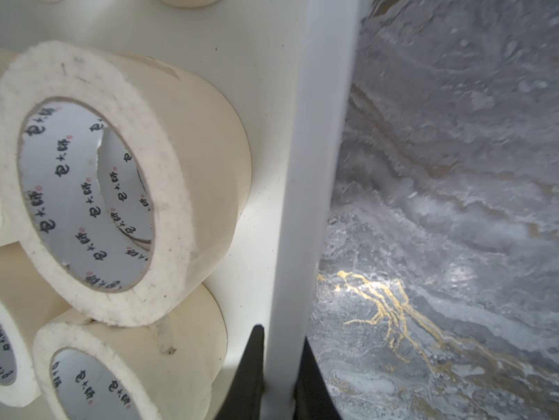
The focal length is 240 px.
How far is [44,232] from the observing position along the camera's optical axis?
11.4cm

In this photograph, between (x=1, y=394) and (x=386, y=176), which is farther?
(x=1, y=394)

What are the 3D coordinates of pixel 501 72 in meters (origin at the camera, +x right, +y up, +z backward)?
(0.098, 0.057, -0.103)

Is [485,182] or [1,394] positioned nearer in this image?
[485,182]

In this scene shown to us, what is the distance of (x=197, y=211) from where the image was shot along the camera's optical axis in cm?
8.7

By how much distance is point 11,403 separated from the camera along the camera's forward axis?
15.7 cm

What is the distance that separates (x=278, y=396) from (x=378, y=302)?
9.7 cm

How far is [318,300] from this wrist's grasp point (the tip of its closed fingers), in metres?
0.066

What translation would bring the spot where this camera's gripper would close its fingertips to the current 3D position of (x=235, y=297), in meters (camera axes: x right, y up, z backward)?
(-0.032, -0.009, -0.071)

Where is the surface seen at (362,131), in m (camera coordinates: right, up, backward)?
(0.045, 0.040, -0.126)

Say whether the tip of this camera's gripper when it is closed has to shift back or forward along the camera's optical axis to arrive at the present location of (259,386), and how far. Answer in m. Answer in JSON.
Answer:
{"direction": "back", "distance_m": 0.028}

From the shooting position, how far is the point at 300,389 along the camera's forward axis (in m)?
0.065

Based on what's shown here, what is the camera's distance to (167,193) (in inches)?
3.30

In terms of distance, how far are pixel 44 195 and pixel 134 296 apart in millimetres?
67

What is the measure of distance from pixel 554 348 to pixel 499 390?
0.037 meters

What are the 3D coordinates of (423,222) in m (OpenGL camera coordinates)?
(0.078, -0.006, -0.128)

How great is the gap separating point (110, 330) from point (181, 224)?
78mm

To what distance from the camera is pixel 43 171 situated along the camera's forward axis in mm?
112

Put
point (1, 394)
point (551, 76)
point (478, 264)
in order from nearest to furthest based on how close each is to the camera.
point (551, 76), point (478, 264), point (1, 394)

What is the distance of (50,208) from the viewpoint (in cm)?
11.7

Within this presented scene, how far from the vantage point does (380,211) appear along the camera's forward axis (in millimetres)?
133

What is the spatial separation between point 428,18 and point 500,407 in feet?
0.664

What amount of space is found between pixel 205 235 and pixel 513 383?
185 millimetres

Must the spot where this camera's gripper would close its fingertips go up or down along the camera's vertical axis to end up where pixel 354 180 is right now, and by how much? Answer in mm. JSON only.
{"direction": "up", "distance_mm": 65}

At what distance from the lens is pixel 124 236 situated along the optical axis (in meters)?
0.137

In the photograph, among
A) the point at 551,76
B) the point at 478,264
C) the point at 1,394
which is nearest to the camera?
the point at 551,76
